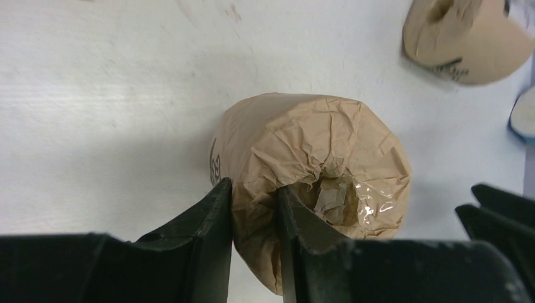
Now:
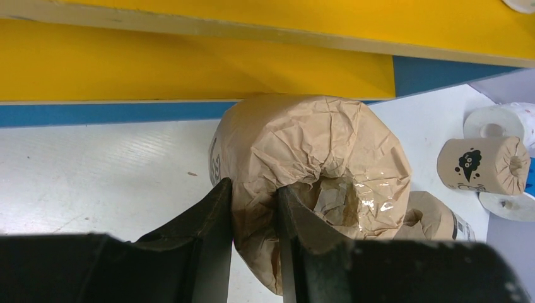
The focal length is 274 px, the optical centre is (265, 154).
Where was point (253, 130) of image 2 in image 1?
moved
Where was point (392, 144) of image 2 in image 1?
moved
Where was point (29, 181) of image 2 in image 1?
out of view
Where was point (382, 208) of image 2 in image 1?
moved
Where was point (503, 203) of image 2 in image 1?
out of view
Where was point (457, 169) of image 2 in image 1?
out of view
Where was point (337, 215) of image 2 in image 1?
moved
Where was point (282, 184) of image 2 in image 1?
moved
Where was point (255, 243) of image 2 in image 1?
moved
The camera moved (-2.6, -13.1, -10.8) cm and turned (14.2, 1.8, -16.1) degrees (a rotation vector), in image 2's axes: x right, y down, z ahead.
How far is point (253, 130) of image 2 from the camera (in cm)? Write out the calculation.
In image 1: it moved, so can't triangulate
Depth ≈ 12.7 cm
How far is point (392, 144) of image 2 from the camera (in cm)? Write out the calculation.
In image 1: it moved, so can't triangulate
Depth ≈ 14.0 cm
